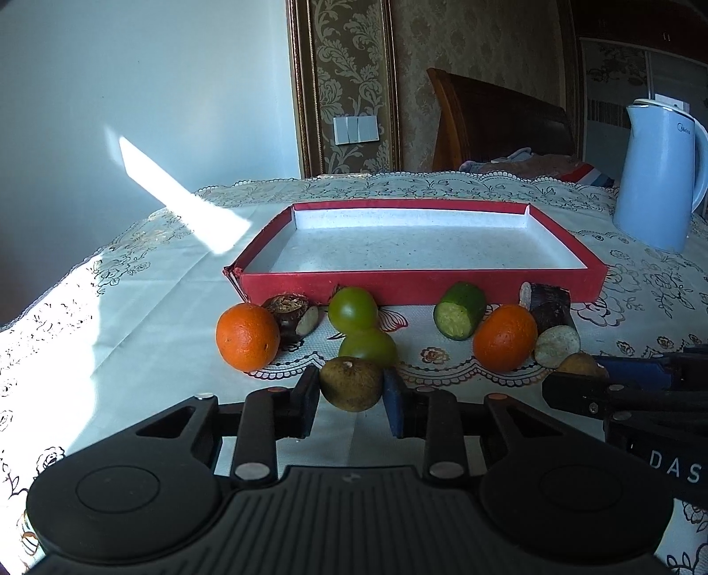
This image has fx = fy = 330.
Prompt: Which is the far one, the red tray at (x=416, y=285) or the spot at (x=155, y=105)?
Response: The farther one is the spot at (x=155, y=105).

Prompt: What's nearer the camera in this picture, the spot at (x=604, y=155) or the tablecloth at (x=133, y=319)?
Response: The tablecloth at (x=133, y=319), I think.

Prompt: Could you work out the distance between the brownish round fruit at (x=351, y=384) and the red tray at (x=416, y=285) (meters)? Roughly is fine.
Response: About 0.12 m apart.

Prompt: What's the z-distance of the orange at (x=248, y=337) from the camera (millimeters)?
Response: It's roughly 187 mm from the lens.

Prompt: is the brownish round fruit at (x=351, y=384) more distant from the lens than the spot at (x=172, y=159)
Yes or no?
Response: no

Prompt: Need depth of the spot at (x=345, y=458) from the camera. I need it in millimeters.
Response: Looks like 146 mm.

